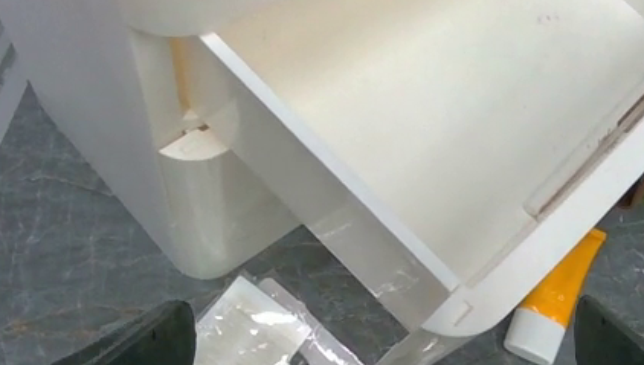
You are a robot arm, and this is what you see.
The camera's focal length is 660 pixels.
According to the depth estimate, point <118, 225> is 439 mm from the camera.
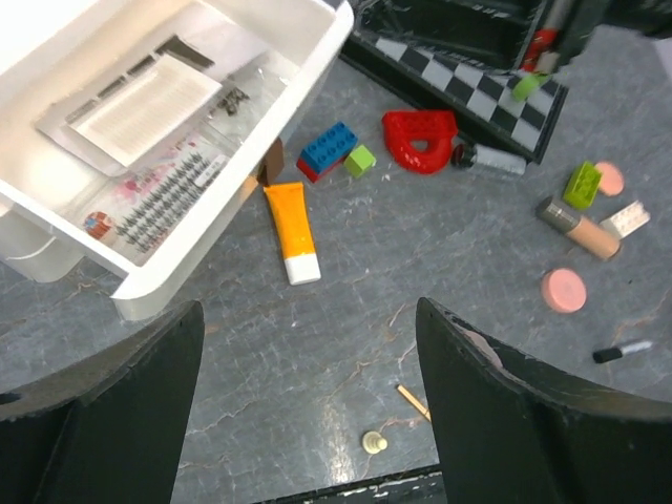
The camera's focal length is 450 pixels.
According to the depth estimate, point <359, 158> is 538 mm from the camera.
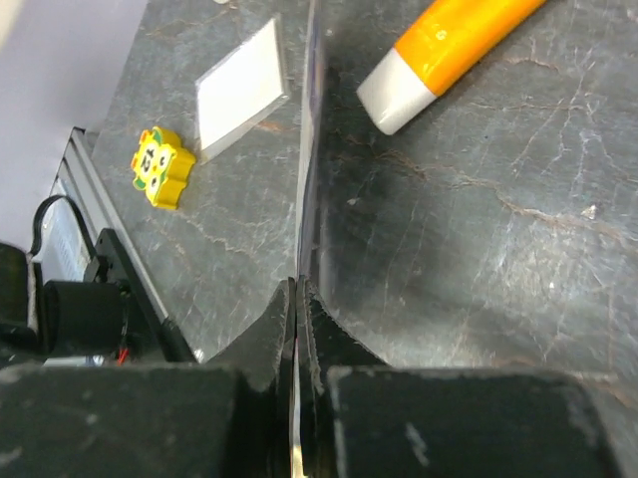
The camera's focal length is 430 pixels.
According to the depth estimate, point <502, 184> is 176 mm from the camera.
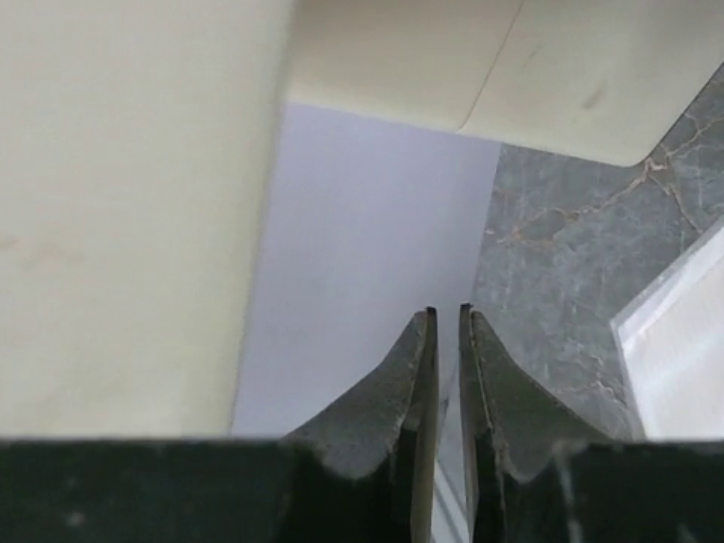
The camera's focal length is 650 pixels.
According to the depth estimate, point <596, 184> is 278 mm from the camera.
